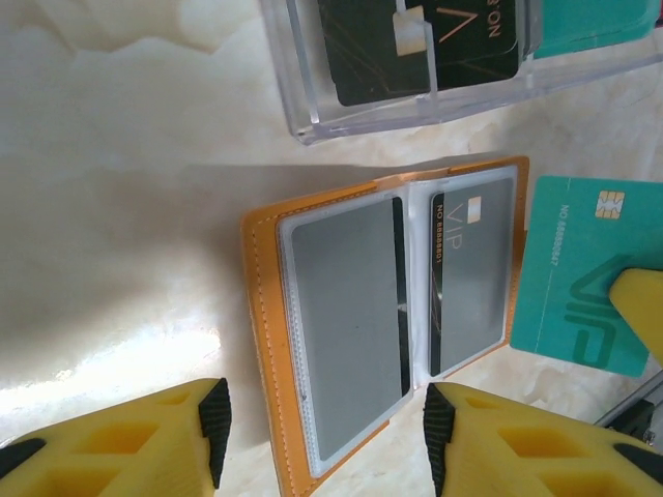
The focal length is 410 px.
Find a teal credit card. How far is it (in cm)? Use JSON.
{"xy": [595, 228], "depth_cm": 16.7}
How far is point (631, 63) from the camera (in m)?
0.249
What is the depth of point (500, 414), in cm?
7.3
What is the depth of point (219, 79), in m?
0.119
